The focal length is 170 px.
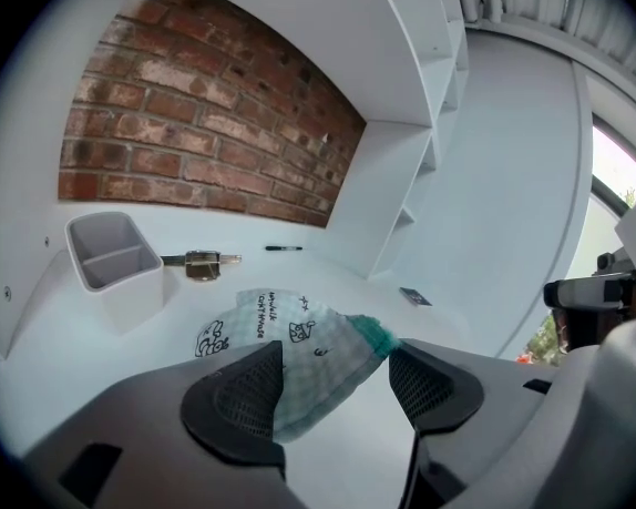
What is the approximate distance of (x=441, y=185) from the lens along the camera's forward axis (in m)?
0.582

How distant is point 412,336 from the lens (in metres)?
0.288

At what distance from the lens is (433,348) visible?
63 mm

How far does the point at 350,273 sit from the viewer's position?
0.518m

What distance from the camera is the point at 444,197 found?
584 mm

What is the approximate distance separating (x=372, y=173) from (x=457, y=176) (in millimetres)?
432

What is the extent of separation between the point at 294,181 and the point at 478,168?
2.559 ft

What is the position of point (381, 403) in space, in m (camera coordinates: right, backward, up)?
(0.066, -0.139, -0.165)

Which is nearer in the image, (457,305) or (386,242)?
(386,242)

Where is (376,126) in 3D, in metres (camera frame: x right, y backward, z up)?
(0.185, -0.468, 0.433)

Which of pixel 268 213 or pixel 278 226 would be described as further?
pixel 268 213

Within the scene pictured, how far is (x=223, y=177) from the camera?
37.7 cm

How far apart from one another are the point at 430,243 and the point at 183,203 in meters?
0.862

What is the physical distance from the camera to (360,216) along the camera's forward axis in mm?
518

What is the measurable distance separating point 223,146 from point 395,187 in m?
0.466

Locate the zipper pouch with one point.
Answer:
(300, 334)

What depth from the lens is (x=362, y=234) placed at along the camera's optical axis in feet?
1.688

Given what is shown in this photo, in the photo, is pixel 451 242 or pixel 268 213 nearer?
pixel 268 213
